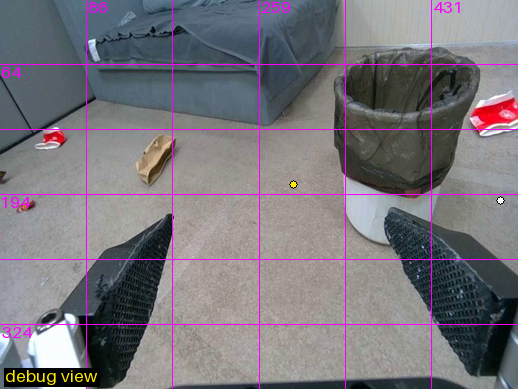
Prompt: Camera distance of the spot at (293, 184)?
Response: Roughly 83 cm

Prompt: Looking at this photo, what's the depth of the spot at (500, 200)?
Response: Roughly 65 cm

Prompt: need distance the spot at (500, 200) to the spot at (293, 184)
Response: Roughly 52 cm

